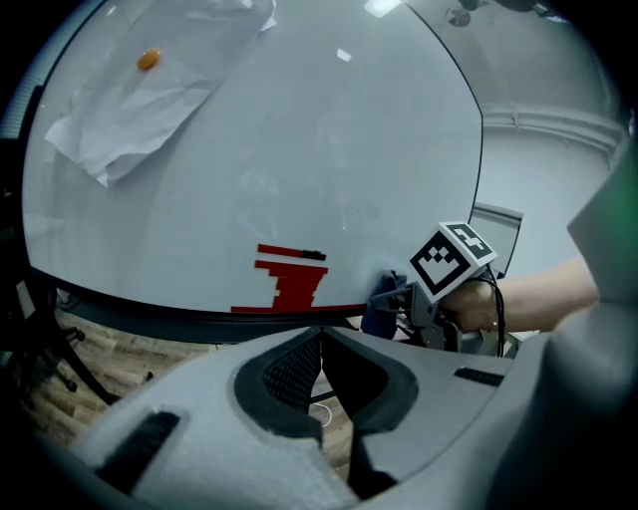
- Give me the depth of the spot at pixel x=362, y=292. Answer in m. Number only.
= 0.287
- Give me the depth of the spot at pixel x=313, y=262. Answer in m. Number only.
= 0.215
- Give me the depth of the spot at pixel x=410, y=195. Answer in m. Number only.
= 0.250
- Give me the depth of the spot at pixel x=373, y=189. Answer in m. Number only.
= 0.212
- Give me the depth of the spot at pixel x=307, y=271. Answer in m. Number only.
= 0.216
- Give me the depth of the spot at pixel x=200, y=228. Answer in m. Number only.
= 0.138
